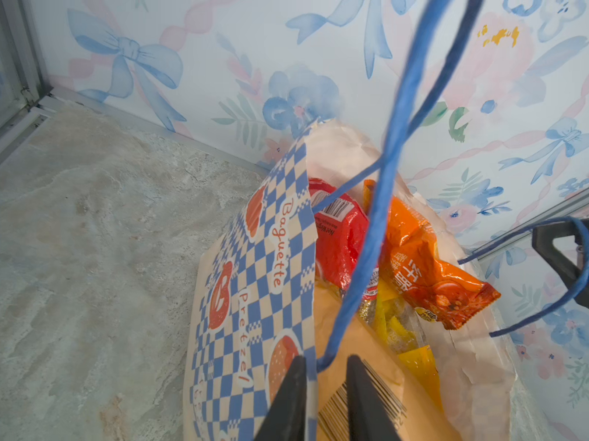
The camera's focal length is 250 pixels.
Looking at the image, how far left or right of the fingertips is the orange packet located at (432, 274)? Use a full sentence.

The left/right displacement of the orange packet located at (432, 274) relative to the tool tip is 0.091 metres right.

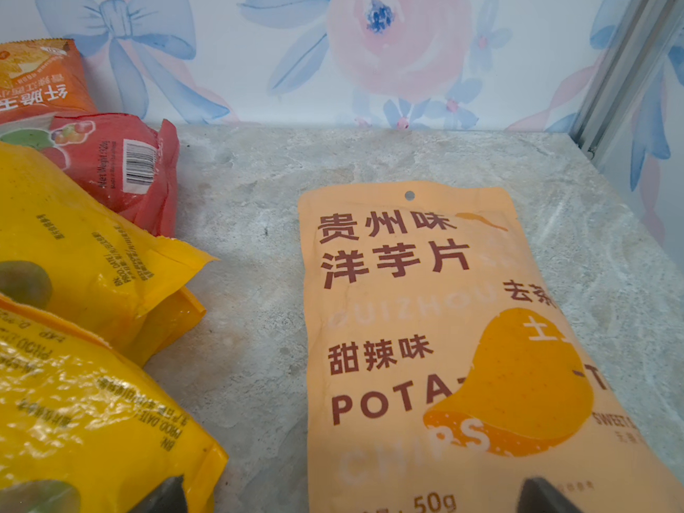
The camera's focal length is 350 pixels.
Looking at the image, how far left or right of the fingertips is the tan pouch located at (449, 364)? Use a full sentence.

The left/right displacement of the tan pouch located at (449, 364) relative to the tool tip is 0.039 metres right.

